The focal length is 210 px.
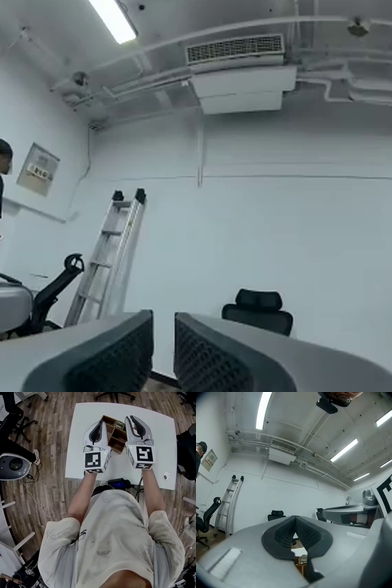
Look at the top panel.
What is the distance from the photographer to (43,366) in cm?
3.9

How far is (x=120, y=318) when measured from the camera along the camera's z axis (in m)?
0.087

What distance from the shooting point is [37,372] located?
0.036 metres

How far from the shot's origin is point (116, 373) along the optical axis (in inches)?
2.40

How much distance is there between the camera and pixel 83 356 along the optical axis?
0.049 meters
